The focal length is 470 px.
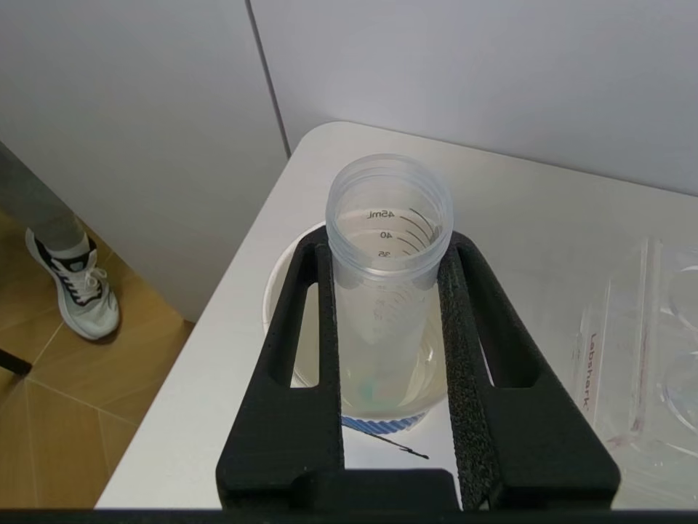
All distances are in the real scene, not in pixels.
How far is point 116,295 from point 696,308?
119.9 centimetres

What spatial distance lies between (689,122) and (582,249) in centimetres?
8.5

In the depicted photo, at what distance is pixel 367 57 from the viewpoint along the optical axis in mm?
289

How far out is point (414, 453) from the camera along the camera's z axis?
0.795 feet

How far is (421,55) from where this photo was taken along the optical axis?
0.898 feet

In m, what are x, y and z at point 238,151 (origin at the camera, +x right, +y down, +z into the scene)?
(-0.103, -0.103, 0.432)

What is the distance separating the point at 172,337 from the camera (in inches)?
42.64

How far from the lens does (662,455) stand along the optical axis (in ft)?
0.544

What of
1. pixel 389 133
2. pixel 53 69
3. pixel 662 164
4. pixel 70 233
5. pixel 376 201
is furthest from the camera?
pixel 70 233

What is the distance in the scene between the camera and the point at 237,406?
0.262 meters

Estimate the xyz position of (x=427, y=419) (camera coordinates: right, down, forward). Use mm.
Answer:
(42, 84, 252)

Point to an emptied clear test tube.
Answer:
(389,239)

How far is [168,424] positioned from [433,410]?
0.146 m

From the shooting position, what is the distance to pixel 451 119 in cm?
30.6

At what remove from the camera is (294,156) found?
1.110ft

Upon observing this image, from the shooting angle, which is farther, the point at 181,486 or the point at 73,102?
the point at 73,102

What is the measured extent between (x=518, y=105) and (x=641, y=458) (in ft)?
0.644

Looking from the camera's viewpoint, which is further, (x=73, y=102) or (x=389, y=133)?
(x=73, y=102)
